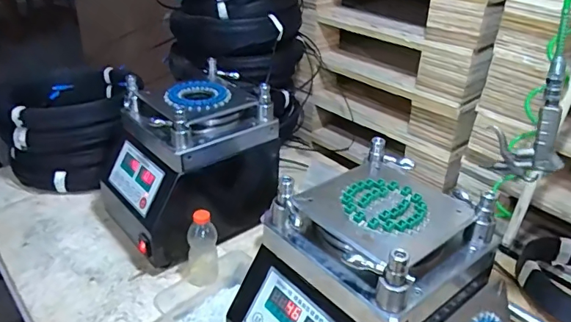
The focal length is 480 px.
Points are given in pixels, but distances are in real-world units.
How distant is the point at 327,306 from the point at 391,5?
1.099 meters

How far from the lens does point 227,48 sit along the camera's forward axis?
107.4 centimetres

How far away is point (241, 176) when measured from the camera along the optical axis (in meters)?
0.976

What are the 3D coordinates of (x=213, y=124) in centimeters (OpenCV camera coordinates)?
(-13.1, -6.6, 86.1)

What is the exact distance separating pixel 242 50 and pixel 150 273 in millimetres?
531

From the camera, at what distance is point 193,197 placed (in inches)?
37.88

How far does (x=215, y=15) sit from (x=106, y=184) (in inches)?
18.33

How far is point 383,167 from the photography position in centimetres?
68.9

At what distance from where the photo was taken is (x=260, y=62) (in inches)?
44.70

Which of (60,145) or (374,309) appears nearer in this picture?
(374,309)

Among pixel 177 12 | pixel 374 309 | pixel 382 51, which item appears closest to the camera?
pixel 374 309

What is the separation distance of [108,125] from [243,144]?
1.185 ft

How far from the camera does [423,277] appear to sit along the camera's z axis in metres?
0.535

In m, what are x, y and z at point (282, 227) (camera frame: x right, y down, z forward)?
(-0.003, 0.085, 0.611)

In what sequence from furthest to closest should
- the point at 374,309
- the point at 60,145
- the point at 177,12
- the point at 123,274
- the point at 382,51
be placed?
the point at 382,51 → the point at 177,12 → the point at 60,145 → the point at 123,274 → the point at 374,309

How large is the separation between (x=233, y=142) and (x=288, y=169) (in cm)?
30.2

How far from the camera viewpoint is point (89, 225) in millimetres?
982

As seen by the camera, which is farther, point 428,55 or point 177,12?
point 177,12

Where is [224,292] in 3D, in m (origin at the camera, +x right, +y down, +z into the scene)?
(-0.105, 0.225, 0.810)

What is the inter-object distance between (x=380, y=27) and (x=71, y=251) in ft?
2.854

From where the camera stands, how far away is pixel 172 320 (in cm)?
76.5

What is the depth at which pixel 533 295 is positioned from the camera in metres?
0.823
